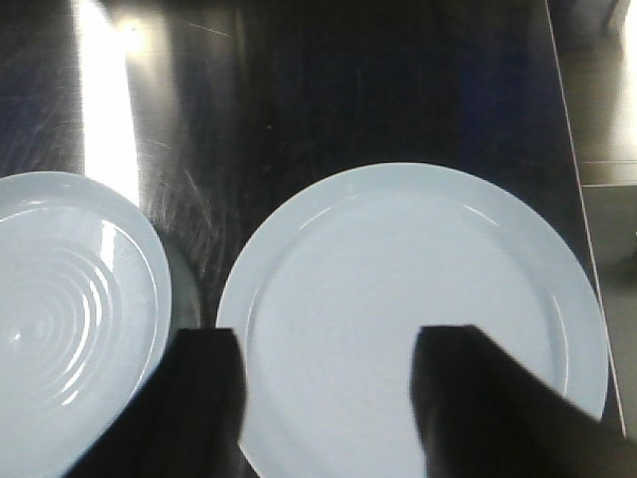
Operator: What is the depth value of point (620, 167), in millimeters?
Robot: about 780 mm
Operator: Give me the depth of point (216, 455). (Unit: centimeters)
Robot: about 8.0 cm
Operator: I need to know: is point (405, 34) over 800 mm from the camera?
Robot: no
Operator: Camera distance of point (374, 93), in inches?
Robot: about 13.2 in
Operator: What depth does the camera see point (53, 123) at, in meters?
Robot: about 0.359 m
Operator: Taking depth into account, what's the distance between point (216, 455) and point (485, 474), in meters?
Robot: about 0.038 m
